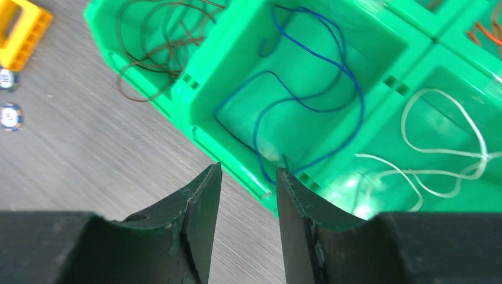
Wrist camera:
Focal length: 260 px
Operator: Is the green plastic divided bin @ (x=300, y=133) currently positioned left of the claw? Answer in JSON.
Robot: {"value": false}
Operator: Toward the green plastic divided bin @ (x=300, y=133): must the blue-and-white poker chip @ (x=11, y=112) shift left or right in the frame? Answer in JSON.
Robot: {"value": "right"}
